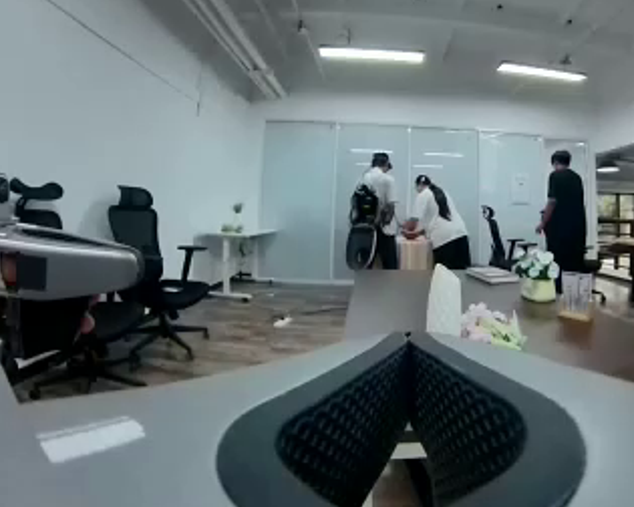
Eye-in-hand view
**how far away is the spot at pixel (270, 167) from the camera in this shot
(in feet)**
14.5

**Tell me the distance from the viewpoint to the spot at pixel (544, 143). (in feet)**
11.7

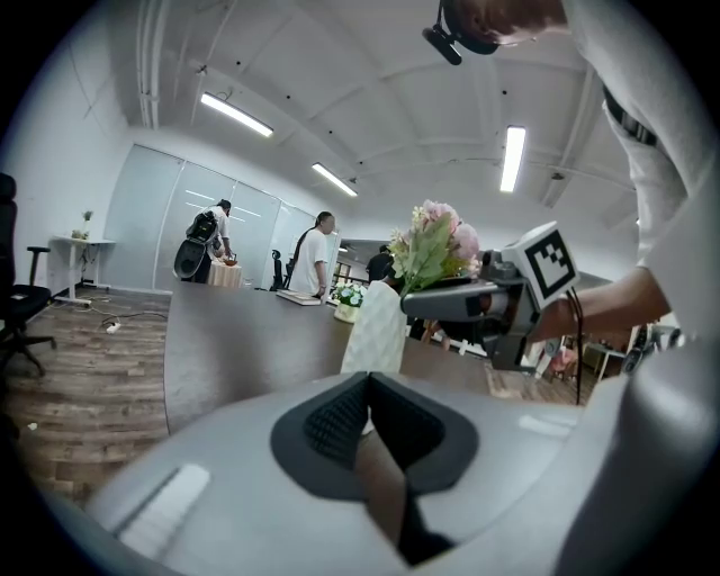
**how far away is the spot at pixel (344, 183) from the camera in this shot
(in feet)**
10.6

**Tell me the distance from the viewpoint to the spot at pixel (314, 162). (in feet)**
11.8

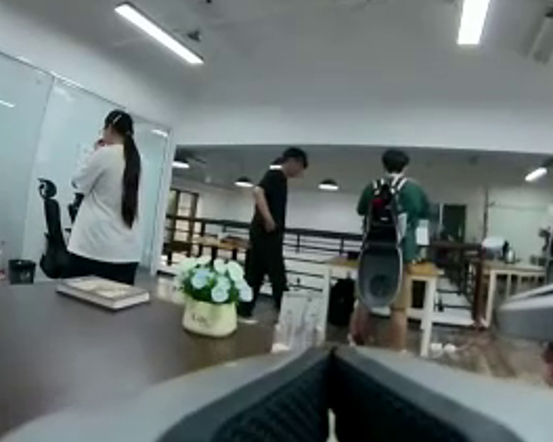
**how far away is the spot at pixel (344, 300) from the camera in this shot
(in feet)**
10.2

**Tell me the distance from the viewpoint to the spot at pixel (336, 306). (in feet)**
10.1

